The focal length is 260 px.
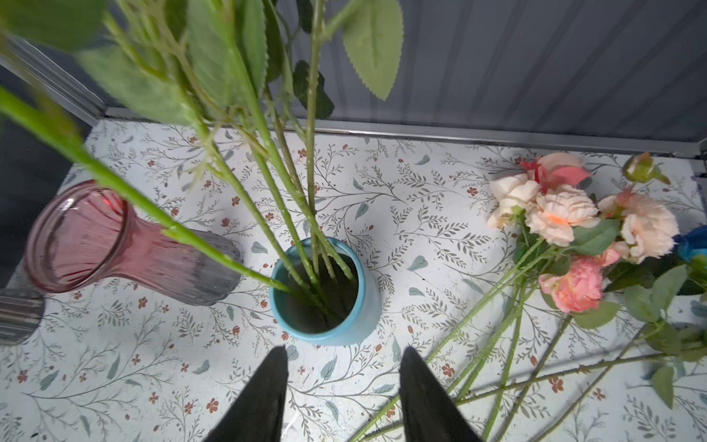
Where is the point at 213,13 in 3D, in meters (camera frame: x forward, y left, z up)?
(0.082, 0.045, 0.063)

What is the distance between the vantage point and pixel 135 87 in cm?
10.9

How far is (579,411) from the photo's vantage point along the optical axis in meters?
0.325

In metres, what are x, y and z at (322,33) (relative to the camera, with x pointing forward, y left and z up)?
(0.100, 0.012, 0.068)

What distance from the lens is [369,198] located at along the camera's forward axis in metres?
0.438

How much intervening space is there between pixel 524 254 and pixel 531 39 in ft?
0.801

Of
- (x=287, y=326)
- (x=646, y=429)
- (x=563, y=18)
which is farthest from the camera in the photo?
(x=646, y=429)

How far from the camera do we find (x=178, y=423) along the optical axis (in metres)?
0.361

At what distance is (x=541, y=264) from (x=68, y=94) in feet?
3.053

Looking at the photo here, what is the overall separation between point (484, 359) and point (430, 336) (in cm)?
6.9

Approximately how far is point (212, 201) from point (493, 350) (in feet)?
1.617

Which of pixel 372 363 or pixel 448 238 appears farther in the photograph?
pixel 448 238

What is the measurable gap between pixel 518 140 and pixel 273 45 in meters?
0.465

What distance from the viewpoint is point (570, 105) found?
0.386m

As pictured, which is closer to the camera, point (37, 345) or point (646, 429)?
point (646, 429)

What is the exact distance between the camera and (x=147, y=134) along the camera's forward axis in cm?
53.4

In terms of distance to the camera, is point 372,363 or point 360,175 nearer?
point 372,363

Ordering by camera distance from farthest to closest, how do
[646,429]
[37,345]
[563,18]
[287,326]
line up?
1. [37,345]
2. [646,429]
3. [563,18]
4. [287,326]

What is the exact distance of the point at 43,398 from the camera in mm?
389

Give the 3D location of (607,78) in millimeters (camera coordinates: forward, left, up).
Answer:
(342, -326, 171)

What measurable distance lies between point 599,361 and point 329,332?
371 mm

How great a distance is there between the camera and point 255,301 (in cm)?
40.3

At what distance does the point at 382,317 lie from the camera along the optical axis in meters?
0.379
